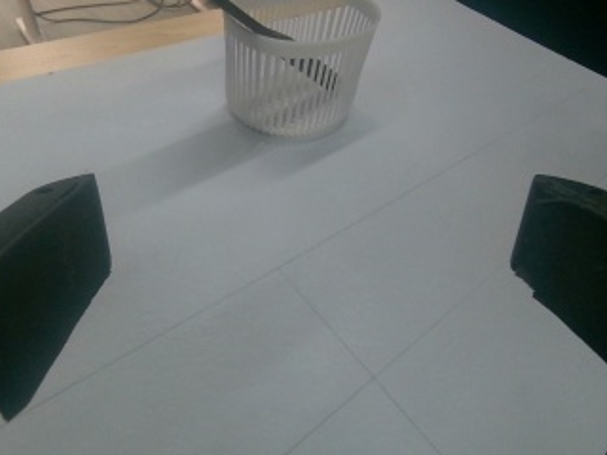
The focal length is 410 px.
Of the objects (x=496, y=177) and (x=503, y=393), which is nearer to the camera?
(x=503, y=393)

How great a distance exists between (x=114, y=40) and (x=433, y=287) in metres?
0.446

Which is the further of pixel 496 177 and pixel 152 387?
pixel 496 177

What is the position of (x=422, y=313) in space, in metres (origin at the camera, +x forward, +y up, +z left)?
(0.275, -0.057, -0.078)

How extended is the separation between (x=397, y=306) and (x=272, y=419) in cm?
11.1

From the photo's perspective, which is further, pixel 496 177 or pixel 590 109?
pixel 590 109

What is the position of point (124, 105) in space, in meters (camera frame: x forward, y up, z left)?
(0.366, 0.112, 0.164)

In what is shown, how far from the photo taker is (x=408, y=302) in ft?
0.916

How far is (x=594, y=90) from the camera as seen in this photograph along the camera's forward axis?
1.744 ft

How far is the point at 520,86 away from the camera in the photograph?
506 mm

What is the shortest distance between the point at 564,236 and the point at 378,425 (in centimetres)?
18.1

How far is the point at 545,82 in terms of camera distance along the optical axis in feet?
1.716

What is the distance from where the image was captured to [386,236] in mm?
314

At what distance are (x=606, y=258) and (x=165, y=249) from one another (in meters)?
0.248

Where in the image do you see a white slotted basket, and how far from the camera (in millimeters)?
(300, 72), 315 millimeters

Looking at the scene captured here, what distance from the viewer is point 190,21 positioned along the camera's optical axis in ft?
1.730

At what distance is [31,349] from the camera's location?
0.063 metres

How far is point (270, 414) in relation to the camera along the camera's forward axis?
0.217 metres
